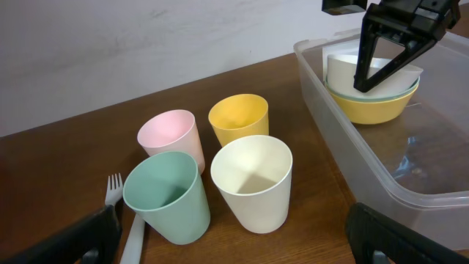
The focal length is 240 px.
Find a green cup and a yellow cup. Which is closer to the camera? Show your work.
Green cup: at (165, 196), depth ≈ 29.0 cm
Yellow cup: at (238, 114), depth ≈ 33.6 cm
Comparison: 29.0 < 33.6
Closer to the camera: green cup
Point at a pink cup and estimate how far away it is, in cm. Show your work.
Pixel: (168, 133)
Endpoints: (144, 124), (200, 144)
Span in the image = √((200 - 144)² + (144 - 124)²) = 59 px
Physical span ≈ 8.0 cm
Depth = focal length · physical span / span in the image = 240 · 8.0 / 59 = 32.5 cm
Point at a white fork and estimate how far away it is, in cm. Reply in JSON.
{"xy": [114, 185], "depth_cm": 36.3}
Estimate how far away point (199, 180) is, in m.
0.239
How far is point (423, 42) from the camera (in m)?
0.224
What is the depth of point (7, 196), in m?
0.404
